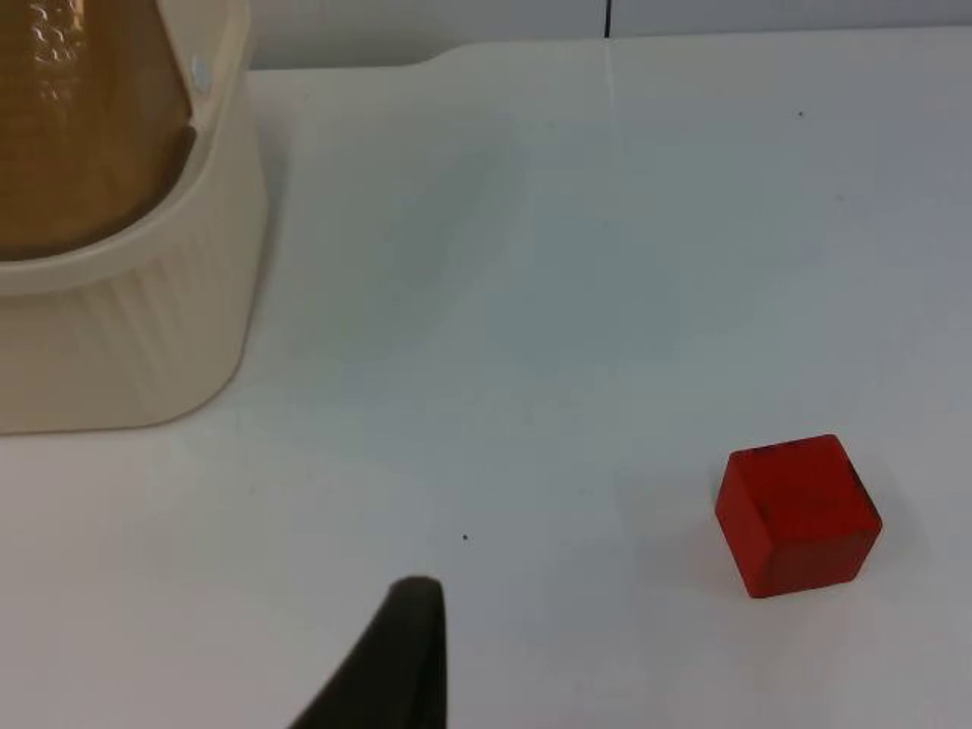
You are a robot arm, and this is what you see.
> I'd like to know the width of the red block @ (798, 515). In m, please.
0.067m wide.
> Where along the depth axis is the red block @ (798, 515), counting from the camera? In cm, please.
Roughly 37.2cm.
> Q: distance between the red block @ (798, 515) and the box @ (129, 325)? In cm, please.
Estimated: 30.0cm.
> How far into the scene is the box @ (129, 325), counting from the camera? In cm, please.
About 42.1cm from the camera.
